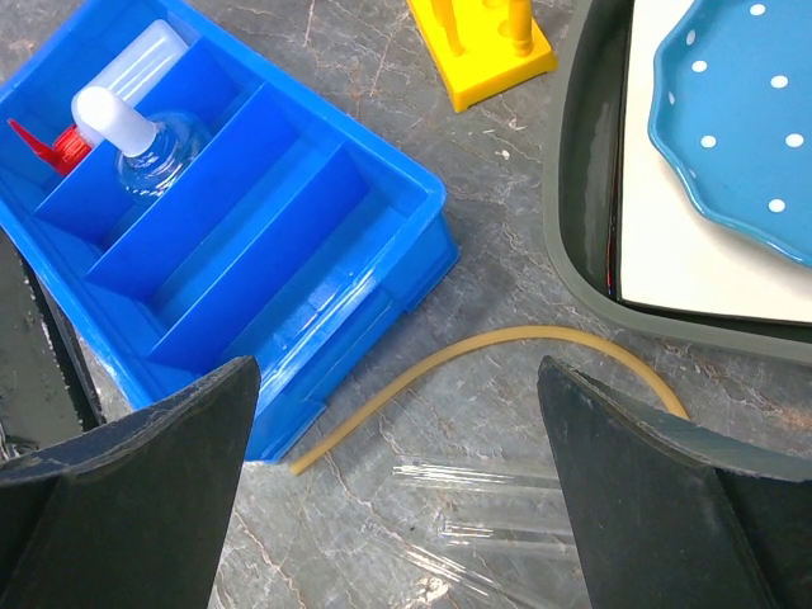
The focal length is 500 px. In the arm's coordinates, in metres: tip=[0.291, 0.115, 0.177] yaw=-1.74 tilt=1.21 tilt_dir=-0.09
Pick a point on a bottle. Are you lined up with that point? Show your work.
Bottle: pixel (159, 145)
Where the gripper would land, going straight down: (462, 426)
Error right in the picture ≈ -0.189 m
Error up in the picture ≈ 0.188 m
Picture right, in the arm's axes = (cos(yaw), sin(yaw)) = (cos(-1.74), sin(-1.74)) = (-0.168, -0.986)
Picture up, in the arm's axes = (-sin(yaw), cos(yaw)) = (0.986, -0.168)
Move = error right * picture right + error up * picture up = -0.189 * (-0.168, -0.986) + 0.188 * (0.986, -0.168) = (0.217, 0.155) m
Target = tip + move = (0.291, 0.115) + (0.217, 0.155) = (0.508, 0.270) m
Distance to move = sqrt(0.217^2 + 0.155^2) = 0.267 m
Lined up (within 0.02 m)? 0.267 >= 0.02, so no
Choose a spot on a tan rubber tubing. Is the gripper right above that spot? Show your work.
Tan rubber tubing: pixel (523, 333)
Where the gripper would land, going straight down: (462, 426)
Error right in the picture ≈ 0.041 m
Error up in the picture ≈ 0.055 m
Picture right, in the arm's axes = (cos(yaw), sin(yaw)) = (cos(-1.74), sin(-1.74)) = (-0.168, -0.986)
Picture up, in the arm's axes = (-sin(yaw), cos(yaw)) = (0.986, -0.168)
Move = error right * picture right + error up * picture up = 0.041 * (-0.168, -0.986) + 0.055 * (0.986, -0.168) = (0.047, -0.050) m
Target = tip + move = (0.291, 0.115) + (0.047, -0.050) = (0.338, 0.065) m
Distance to move = sqrt(0.047^2 + (-0.050)^2) = 0.069 m
Lined up (within 0.02 m)? 0.069 >= 0.02, so no
